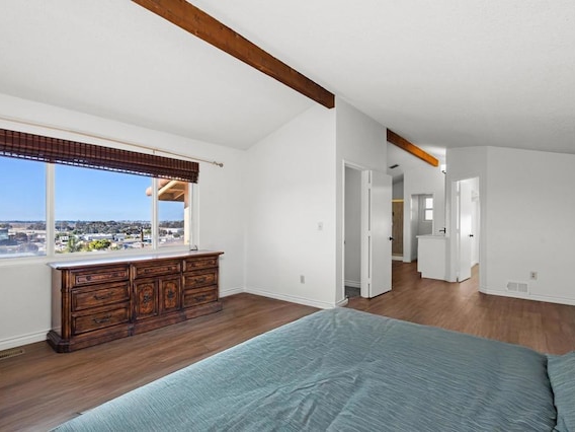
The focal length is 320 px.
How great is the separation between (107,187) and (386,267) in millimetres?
4400

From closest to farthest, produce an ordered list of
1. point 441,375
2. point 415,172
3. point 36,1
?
point 441,375
point 36,1
point 415,172

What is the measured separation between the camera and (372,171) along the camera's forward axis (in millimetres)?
5128

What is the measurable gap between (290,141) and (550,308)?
14.6ft

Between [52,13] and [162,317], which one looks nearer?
[52,13]

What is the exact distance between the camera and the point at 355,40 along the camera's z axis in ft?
8.61

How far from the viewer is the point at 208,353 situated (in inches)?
118

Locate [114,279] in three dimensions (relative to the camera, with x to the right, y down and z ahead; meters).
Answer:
(-1.82, 0.67, 3.39)

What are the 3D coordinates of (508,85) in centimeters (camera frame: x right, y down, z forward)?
(189, -111, 272)

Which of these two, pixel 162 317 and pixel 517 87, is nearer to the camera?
pixel 517 87

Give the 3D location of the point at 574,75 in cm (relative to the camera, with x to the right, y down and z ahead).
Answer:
(210, -102, 233)

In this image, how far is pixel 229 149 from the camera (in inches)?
209

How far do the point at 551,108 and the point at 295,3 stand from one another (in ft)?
8.35

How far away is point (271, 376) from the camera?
53.7 inches

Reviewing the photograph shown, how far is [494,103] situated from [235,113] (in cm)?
307

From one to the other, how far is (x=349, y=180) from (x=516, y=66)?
3696mm

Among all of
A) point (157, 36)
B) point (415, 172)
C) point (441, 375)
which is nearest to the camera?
point (441, 375)

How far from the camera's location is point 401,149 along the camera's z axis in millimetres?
7187

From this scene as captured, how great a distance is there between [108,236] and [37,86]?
176cm

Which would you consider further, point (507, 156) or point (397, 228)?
point (397, 228)

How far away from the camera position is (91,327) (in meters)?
3.20

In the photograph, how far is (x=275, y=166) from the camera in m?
5.18

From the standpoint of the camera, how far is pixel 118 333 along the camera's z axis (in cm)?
338
